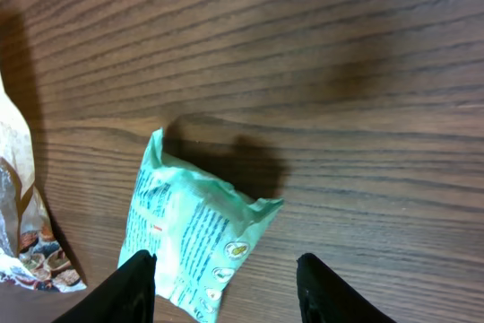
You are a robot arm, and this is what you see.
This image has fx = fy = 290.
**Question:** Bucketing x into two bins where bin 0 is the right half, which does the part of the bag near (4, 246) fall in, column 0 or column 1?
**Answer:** column 1

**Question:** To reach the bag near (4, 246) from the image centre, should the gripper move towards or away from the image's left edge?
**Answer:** towards

